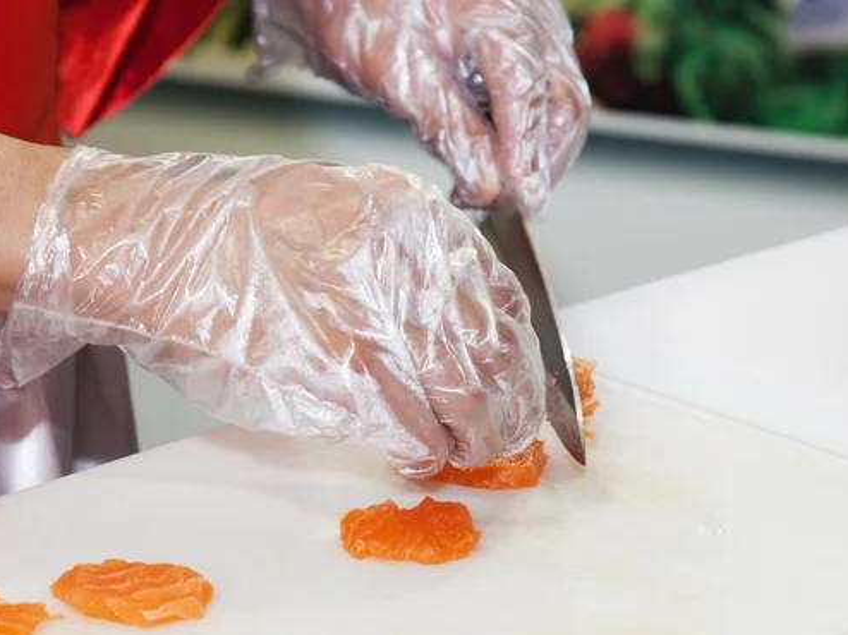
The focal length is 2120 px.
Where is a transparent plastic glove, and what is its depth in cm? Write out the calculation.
Location: (287, 302)
Edge pixels: (35, 241), (539, 364)
Size in the image = sqrt((539 - 35)^2 + (364 - 241)^2) = 519 px
Physical size ≈ 18.1 cm
Distance from the camera = focal length * physical size / size in the image = 2120 * 18.1 / 519 = 73.9 cm
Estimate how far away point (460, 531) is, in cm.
75.9
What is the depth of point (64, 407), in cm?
95.4
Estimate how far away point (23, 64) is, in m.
0.898
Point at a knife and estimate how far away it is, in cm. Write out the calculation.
Location: (543, 304)
Edge pixels: (471, 74), (584, 462)
Size in the image = sqrt((584 - 471)^2 + (462 - 74)^2) = 404 px
Physical size ≈ 15.9 cm
Distance from the camera = focal length * physical size / size in the image = 2120 * 15.9 / 404 = 83.4 cm
